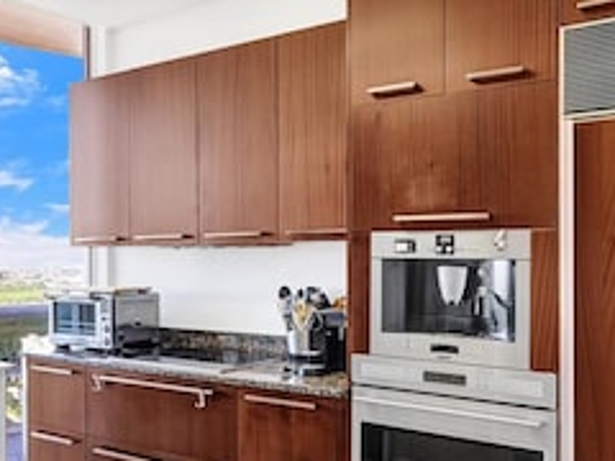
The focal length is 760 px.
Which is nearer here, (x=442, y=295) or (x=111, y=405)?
(x=442, y=295)

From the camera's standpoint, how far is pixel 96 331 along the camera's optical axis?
12.8ft

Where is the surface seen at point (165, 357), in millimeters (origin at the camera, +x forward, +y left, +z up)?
(3819, 719, -645)

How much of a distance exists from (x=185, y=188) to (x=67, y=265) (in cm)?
128

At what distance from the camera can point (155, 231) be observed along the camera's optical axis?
12.7ft

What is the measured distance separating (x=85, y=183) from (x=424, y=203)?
7.38 feet

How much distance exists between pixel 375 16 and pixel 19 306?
2724 mm

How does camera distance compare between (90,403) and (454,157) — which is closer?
(454,157)

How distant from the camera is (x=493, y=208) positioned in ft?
8.28

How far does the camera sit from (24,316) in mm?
4388

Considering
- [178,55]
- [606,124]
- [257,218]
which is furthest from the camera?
[178,55]

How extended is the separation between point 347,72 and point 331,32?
34cm

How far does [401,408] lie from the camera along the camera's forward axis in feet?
8.81

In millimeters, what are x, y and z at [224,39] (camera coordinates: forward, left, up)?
(4092, 445, 1011)

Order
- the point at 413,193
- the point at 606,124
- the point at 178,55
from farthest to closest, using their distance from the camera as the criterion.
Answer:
the point at 178,55 → the point at 413,193 → the point at 606,124

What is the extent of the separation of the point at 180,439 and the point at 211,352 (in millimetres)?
682

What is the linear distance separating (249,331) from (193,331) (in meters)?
0.40

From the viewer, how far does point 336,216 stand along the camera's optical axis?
3.19 meters

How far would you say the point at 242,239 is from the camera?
3521mm

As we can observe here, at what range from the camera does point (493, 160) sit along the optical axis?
2532 millimetres

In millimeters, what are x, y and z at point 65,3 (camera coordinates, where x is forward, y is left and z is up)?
(4145, 1305, 1215)

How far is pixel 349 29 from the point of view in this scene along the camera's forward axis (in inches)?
116
